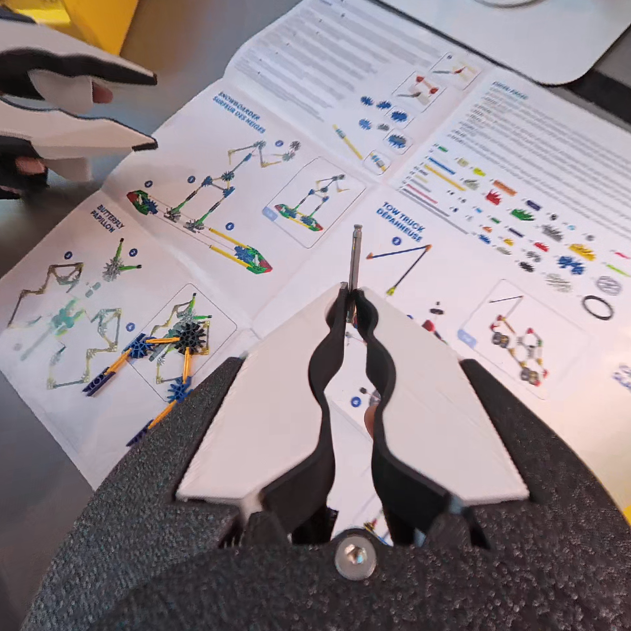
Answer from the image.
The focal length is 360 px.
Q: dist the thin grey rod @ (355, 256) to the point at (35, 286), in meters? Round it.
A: 0.27 meters
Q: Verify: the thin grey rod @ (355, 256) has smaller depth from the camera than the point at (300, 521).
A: no
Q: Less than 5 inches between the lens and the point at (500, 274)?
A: no
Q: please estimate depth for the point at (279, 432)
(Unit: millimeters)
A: 76 millimeters
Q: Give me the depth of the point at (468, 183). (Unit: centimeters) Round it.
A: 26 centimeters
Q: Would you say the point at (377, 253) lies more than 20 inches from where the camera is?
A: no
